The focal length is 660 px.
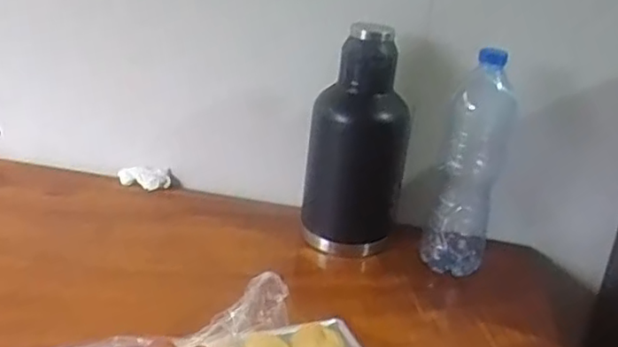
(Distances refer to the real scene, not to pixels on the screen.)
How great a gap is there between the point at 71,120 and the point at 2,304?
14.72 inches

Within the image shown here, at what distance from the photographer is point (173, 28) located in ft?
3.026

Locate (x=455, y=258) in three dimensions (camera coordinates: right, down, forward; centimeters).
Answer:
(18.8, 10.8, 84.3)

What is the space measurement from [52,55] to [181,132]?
0.718ft

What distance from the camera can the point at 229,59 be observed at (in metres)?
0.920

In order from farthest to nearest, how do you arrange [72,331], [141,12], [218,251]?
[141,12]
[218,251]
[72,331]

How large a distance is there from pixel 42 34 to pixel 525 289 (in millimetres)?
775

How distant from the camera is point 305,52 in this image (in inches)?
34.93

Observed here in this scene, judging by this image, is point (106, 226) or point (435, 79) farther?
point (435, 79)

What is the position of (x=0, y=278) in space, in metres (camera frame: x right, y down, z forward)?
(-0.337, 0.115, 0.719)

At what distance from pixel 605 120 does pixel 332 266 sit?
0.447m

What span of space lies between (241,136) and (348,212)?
0.209 metres

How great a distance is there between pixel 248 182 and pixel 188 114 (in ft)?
0.437

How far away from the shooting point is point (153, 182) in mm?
974

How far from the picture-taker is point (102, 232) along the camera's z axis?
840 mm

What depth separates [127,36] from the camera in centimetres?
93.6

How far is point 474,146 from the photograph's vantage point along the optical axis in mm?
828

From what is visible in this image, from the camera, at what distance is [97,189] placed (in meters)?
0.963

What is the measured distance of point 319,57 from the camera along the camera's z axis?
0.883m

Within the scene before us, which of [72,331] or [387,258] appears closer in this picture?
[72,331]

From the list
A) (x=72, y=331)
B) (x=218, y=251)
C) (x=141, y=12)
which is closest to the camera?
(x=72, y=331)

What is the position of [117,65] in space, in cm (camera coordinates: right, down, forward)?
(-27.8, -15.6, 95.3)

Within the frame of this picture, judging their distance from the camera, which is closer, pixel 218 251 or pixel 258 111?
pixel 218 251
